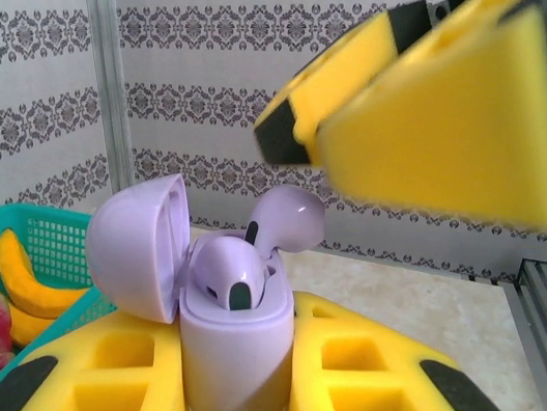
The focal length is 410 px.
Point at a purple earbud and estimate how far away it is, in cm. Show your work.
Pixel: (286, 222)
Edges: (248, 228), (325, 210)
Size in the image = √((325 - 248)² + (228 - 210)²) = 79 px
Physical size ≈ 1.8 cm
Depth = focal length · physical size / size in the image = 410 · 1.8 / 79 = 9.3 cm
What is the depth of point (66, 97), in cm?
70.7
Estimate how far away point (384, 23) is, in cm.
13.5
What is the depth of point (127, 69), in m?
0.771
